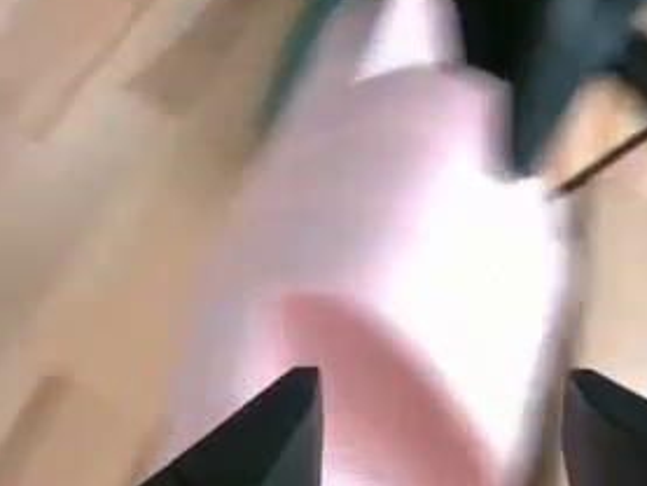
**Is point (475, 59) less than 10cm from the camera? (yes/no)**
No

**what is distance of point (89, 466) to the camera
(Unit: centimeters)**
26.6cm

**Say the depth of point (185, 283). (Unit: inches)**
12.5in

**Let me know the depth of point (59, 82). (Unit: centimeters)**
33.0cm

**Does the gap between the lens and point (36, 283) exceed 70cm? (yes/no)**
No

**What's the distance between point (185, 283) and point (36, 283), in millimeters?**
57mm

